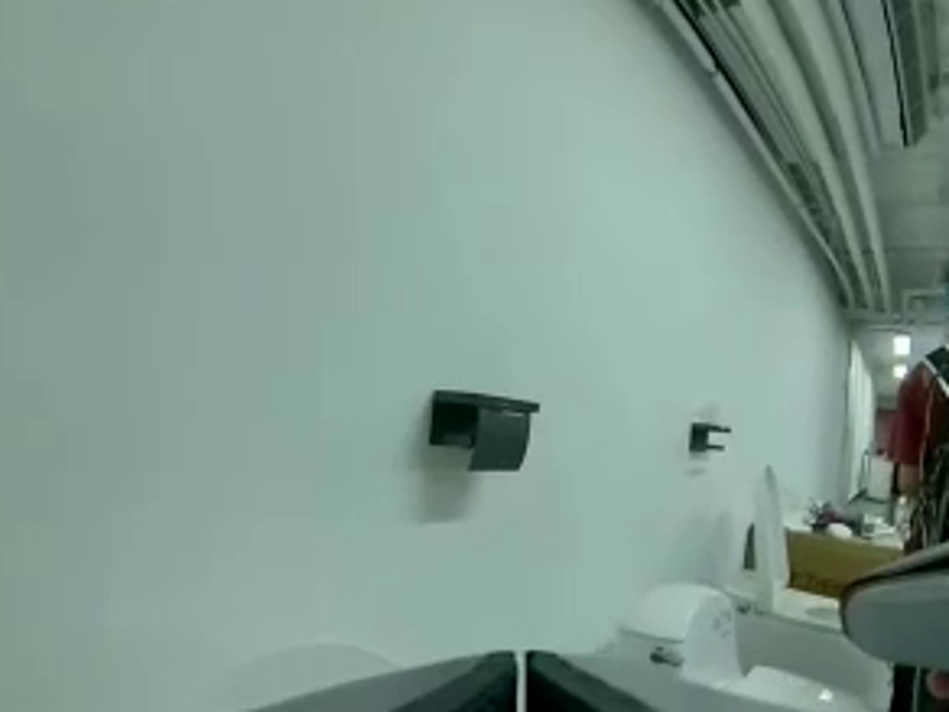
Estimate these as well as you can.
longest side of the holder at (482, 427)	18.1 cm
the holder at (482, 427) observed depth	79.7 cm
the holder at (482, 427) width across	12.8 cm
